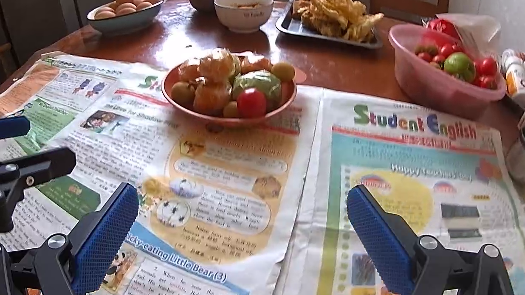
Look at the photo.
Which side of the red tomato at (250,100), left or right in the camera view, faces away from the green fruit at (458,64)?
Left
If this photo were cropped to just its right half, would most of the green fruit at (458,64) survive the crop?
Yes
